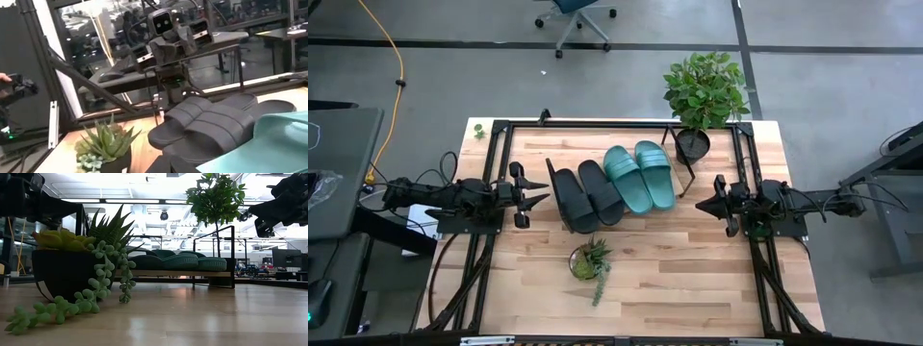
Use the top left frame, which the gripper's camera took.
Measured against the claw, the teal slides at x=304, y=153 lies right.
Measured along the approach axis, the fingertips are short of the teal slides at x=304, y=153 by 171 millimeters.
